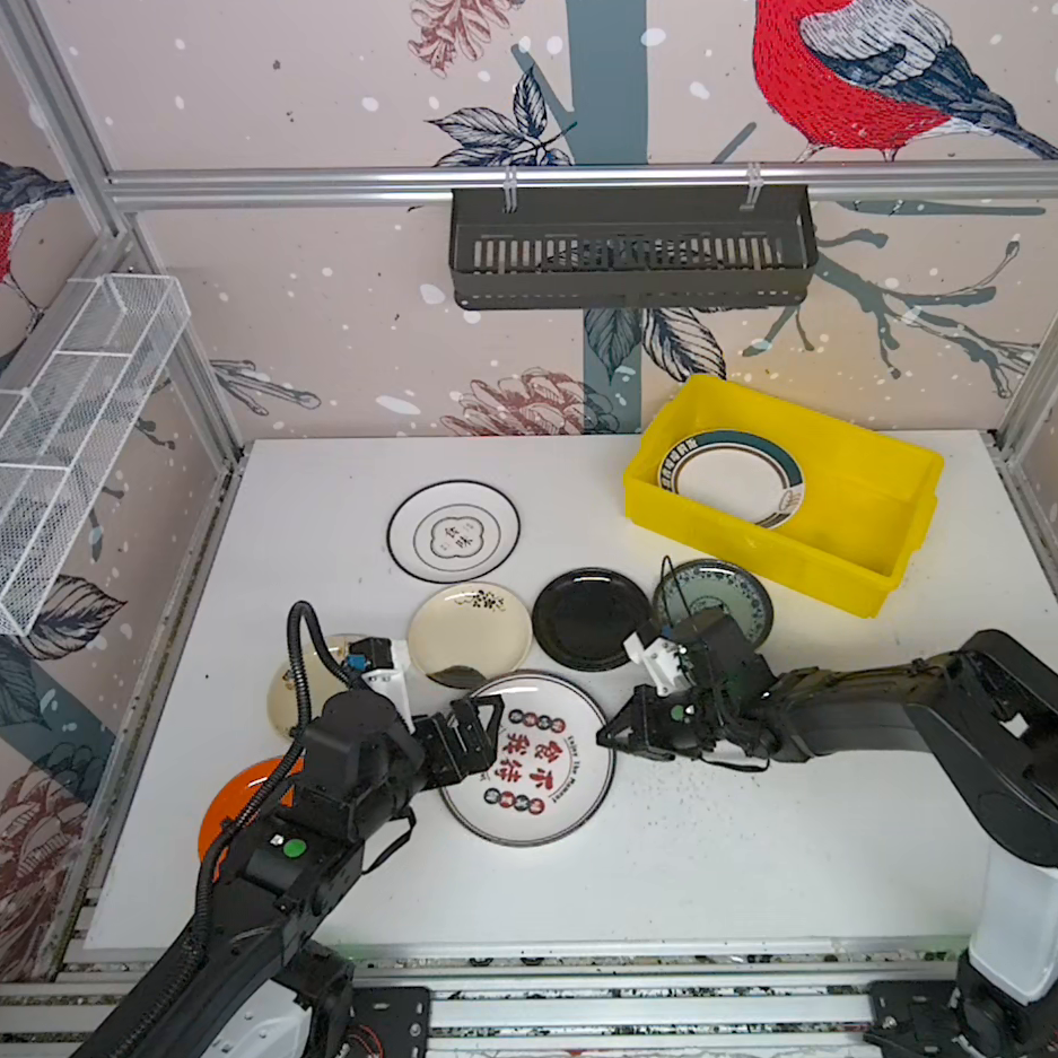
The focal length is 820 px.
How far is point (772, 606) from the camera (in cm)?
104.2
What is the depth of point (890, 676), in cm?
60.8
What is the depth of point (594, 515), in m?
1.148
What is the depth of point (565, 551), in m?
1.113
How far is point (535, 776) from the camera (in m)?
0.905
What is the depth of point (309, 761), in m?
0.617
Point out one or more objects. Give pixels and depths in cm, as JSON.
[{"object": "white plate green red rim", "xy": [751, 474], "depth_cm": 118.1}, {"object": "white plate thin green rim", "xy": [444, 531], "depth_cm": 113.9}]
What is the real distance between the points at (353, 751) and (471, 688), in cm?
35.5
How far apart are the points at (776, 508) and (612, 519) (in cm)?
22.6
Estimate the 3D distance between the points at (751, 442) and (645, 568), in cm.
26.5
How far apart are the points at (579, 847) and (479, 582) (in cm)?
36.2
